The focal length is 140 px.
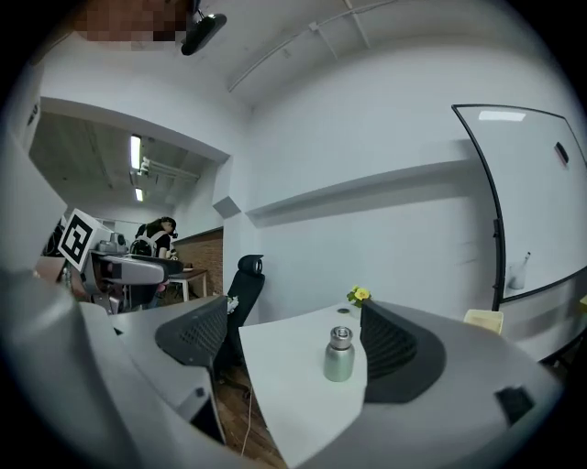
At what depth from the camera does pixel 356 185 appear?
0.82 m

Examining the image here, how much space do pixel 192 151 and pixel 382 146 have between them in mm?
1822

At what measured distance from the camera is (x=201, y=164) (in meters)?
2.66

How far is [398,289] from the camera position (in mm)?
674

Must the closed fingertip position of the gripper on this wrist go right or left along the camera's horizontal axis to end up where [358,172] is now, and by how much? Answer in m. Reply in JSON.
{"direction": "right", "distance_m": 0.381}

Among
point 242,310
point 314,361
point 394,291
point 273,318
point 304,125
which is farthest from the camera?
point 273,318

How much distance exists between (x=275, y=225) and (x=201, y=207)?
191.7cm

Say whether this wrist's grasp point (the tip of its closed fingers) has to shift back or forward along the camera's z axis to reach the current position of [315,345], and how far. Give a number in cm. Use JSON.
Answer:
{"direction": "forward", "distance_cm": 29.2}

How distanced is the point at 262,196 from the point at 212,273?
1.76 m

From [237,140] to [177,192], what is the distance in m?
3.85

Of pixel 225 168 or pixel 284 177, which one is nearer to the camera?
pixel 284 177

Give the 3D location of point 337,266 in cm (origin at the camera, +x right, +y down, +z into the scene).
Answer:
(29.8, 22.5, 91.2)

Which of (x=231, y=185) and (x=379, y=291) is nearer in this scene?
(x=379, y=291)

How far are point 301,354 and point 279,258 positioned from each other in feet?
2.95

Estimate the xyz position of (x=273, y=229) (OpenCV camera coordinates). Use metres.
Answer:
(-0.194, -0.036, 1.292)

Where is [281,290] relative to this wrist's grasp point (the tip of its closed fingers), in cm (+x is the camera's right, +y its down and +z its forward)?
(-11.2, 46.0, 107.1)

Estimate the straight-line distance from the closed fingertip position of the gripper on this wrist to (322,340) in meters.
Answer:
0.48

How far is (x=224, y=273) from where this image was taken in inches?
56.87

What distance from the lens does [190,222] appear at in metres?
2.67

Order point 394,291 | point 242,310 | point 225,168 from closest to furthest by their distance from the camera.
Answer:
point 394,291
point 242,310
point 225,168

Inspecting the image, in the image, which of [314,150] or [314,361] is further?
[314,150]

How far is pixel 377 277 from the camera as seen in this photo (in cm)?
75.6

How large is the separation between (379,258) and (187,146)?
6.690ft

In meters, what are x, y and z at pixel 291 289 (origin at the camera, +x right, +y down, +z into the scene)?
(-0.027, 0.477, 1.116)

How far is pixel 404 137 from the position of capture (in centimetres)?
57.6

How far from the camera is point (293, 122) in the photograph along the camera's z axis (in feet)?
3.55

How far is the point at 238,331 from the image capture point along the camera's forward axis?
0.75m
